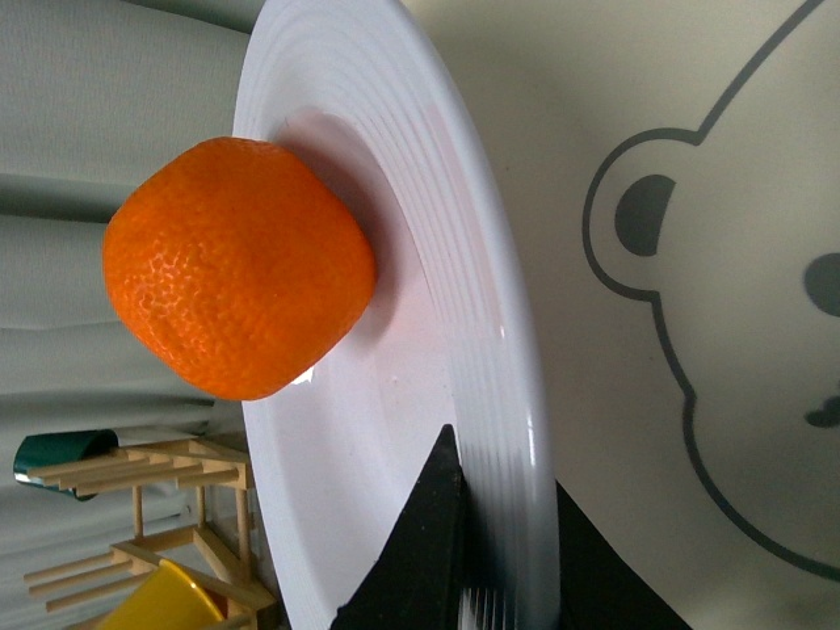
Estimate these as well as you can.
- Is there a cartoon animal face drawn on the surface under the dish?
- Yes, there is.
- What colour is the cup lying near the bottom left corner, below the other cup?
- Yellow
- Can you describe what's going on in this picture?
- An orange citrus fruit sits on a pale, ridged dish, on a light surface printed with a cartoon animal face. Behind it are a wooden rack with cups and a pale grey curtain-like backdrop. Dark pointed gripper fingers reach in from the bottom, and the whole view is turned on its side.
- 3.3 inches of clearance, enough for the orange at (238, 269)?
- yes
